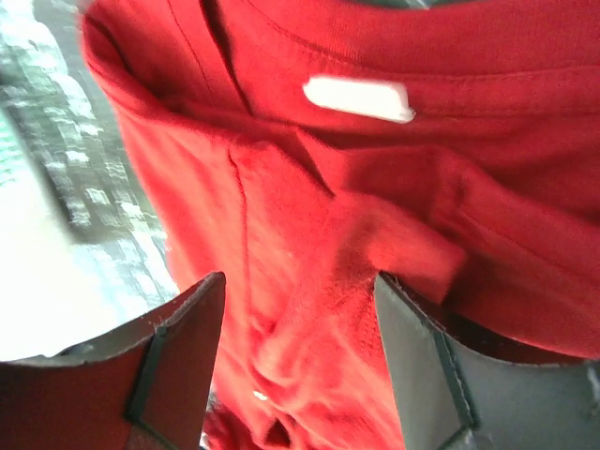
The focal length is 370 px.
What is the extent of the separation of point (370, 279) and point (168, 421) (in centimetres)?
8.3

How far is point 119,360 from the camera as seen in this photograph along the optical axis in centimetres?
6.3

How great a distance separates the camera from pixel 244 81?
0.150 metres

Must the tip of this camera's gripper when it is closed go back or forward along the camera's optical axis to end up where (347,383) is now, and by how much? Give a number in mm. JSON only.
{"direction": "forward", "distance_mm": 31}

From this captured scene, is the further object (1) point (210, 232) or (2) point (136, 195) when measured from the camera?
(2) point (136, 195)

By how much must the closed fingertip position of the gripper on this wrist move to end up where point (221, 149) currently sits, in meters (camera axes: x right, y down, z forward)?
(-0.033, -0.053, 0.007)

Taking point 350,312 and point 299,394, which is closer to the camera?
point 350,312

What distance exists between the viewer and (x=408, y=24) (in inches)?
3.97

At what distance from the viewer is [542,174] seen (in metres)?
0.096

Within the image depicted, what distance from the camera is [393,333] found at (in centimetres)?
11.8

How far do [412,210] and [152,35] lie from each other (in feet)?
0.471

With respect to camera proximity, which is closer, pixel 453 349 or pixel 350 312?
pixel 453 349

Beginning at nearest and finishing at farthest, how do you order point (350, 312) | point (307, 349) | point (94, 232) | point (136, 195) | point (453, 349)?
point (453, 349)
point (350, 312)
point (307, 349)
point (136, 195)
point (94, 232)

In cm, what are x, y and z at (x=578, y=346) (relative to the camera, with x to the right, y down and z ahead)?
(8.1, 3.5, 10.7)

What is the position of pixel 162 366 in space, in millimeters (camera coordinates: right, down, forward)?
(-31, 30, 81)

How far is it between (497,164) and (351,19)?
61mm

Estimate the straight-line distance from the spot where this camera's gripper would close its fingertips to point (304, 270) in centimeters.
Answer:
0.8

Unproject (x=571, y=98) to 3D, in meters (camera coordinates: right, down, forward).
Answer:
(0.064, -0.031, 0.086)

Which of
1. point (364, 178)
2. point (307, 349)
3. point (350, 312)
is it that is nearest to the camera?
point (364, 178)

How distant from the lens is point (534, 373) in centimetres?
4.6

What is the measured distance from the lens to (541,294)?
107 mm

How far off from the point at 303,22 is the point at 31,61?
0.279 m

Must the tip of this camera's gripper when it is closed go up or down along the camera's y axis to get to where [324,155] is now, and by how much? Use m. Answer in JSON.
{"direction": "up", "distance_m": 0.046}

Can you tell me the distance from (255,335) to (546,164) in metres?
0.177

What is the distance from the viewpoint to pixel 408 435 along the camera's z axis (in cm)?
10.2

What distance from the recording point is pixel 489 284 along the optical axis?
11.5 cm

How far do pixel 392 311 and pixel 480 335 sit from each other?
0.041 meters
